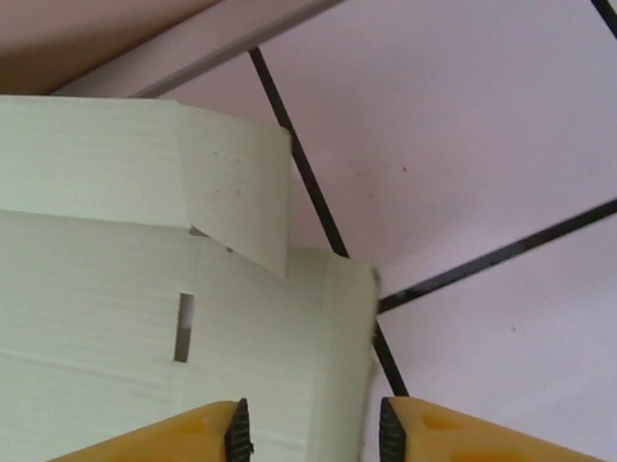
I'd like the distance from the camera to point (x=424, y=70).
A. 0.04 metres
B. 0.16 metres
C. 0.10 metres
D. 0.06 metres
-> B
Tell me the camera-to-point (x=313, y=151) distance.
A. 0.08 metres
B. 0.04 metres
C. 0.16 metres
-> C
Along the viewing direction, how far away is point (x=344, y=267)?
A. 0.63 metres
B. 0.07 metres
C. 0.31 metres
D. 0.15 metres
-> D
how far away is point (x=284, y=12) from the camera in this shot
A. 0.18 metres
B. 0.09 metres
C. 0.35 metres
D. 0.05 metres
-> A
